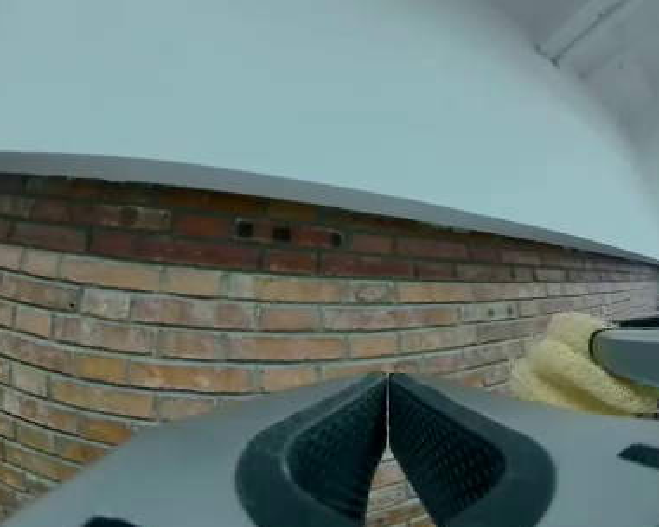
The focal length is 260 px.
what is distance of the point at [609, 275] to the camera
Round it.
roughly 89 centimetres
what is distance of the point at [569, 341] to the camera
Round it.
roughly 12 centimetres
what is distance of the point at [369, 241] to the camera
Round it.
roughly 60 centimetres
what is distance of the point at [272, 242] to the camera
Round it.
roughly 54 centimetres
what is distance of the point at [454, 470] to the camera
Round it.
roughly 6 centimetres
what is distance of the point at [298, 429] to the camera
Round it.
roughly 7 centimetres
